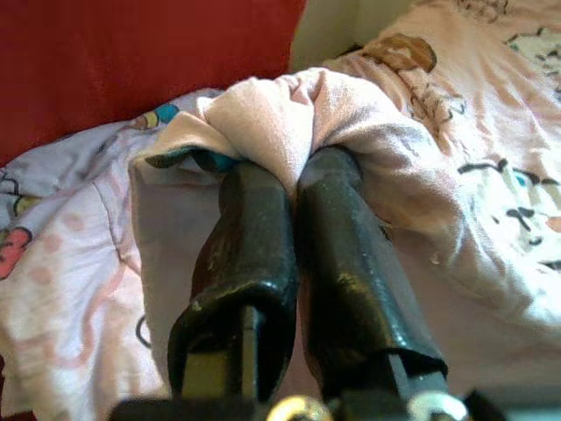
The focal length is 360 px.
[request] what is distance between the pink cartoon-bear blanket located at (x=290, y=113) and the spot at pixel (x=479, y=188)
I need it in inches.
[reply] 20.0 in
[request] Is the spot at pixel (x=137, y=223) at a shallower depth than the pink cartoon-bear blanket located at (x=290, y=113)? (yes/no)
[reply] No
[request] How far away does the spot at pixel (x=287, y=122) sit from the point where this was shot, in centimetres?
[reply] 8.1 cm
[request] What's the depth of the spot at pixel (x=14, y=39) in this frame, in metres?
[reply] 0.351 m
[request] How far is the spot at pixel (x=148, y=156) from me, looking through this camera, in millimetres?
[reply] 87 mm
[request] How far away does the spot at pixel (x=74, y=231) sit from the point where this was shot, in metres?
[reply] 0.380 m
